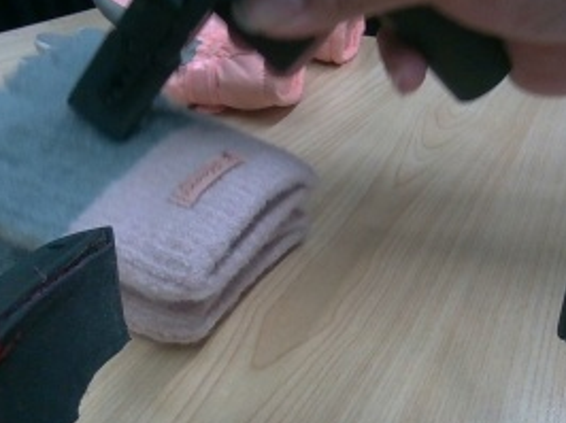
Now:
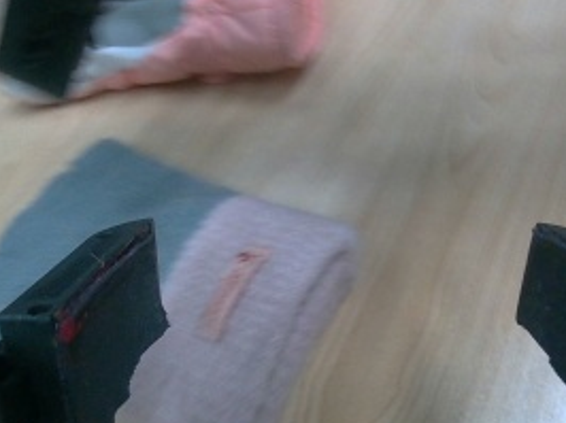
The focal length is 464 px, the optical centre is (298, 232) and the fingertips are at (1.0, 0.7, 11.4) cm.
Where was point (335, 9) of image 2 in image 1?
[315, 84]
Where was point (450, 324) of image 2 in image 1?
[382, 279]
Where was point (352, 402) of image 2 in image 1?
[289, 325]
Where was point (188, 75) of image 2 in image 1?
[191, 104]
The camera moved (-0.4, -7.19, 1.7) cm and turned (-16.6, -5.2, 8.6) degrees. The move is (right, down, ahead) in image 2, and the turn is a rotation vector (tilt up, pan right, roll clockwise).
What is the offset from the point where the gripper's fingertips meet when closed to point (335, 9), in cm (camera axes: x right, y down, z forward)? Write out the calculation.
Match in image 1: (315, 84)
Lens distortion: small
Without the rotation = (315, 84) rotated by (16.6, 5.2, -8.6) degrees = (326, -90)
Shift in y = -90 - 9 = -99 px
Pixels from centre = -90 - 232 = -322 px
Depth = (focal length * move down - pixels from centre * move ahead) / shift = (464 * (-7.19) - (-322) * 1.7) / (-99) = (-3336.16 - (-547.4)) / (-99) = -2788.76 / (-99) = 28.2 cm
Right of the camera ~ 2.3 cm
Down from the camera ~ -13.7 cm
From the fingertips = (right, down, depth) - fingertips = (2.3, -13.7, 28.2) - (1.0, 0.7, 11.4) = (1.3, -14.4, 16.8) cm
If I closed now, would that point be between the fingertips? no
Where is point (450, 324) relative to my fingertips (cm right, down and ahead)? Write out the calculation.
Match in image 1: (382, 279)
Lens distortion: small
Without the rotation = (382, 279) rotated by (16.6, 5.2, -8.6) degrees = (424, 126)
Shift in y = 126 - 324 = -198 px
Pixels from centre = 126 - 232 = -106 px
Depth = (focal length * move down - pixels from centre * move ahead) / shift = (464 * (-7.19) - (-106) * 1.7) / (-198) = (-3336.16 - (-180.2)) / (-198) = -3155.96 / (-198) = 15.9 cm
Right of the camera = (x - centre x) * depth / focal length = (450 - 298) * 15.9 / 464 = 5.2 cm
Down from the camera = (y - centre y) * depth / focal length = (324 - 232) * 15.9 / 464 = 3.2 cm
From the fingertips = (right, down, depth) - fingertips = (5.2, 3.2, 15.9) - (1.0, 0.7, 11.4) = (4.2, 2.5, 4.5) cm
If I closed now, would that point be between the fingertips? no
